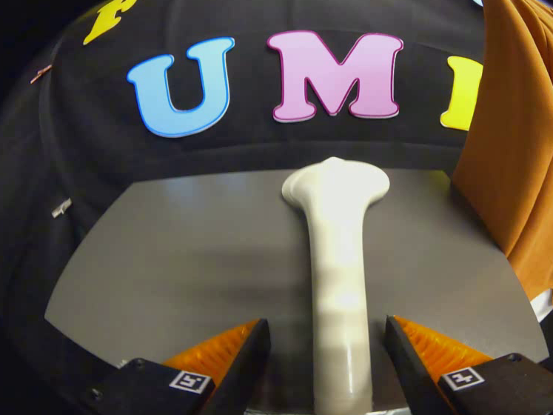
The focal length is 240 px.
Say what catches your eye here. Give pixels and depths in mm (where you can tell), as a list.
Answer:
- grey table [182,259]: 230 mm
- black cloth wall [71,170]
- white garment steamer [337,273]: 153 mm
- orange button-up shirt [545,162]

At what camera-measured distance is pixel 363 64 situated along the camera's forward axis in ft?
1.636

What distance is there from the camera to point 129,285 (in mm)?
207

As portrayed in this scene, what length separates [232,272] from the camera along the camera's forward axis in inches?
8.16

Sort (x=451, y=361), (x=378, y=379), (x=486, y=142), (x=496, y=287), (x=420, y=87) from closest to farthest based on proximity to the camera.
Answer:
(x=451, y=361) < (x=378, y=379) < (x=496, y=287) < (x=486, y=142) < (x=420, y=87)

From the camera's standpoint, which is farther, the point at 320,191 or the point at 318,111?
the point at 318,111

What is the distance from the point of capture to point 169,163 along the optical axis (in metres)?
0.696

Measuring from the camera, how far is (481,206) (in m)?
0.204

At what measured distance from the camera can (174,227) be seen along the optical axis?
0.896 ft

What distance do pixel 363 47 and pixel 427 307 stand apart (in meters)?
0.661

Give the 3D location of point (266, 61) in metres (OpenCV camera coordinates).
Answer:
(-0.049, -0.432, 0.520)

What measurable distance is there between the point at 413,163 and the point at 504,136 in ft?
1.830

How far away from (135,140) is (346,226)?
721 millimetres

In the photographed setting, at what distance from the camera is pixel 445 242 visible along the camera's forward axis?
189 mm

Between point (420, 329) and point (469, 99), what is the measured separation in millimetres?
781

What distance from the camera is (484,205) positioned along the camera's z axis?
198 millimetres

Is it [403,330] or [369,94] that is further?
[369,94]

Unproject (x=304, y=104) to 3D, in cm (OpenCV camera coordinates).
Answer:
(6.2, -31.8, 59.4)
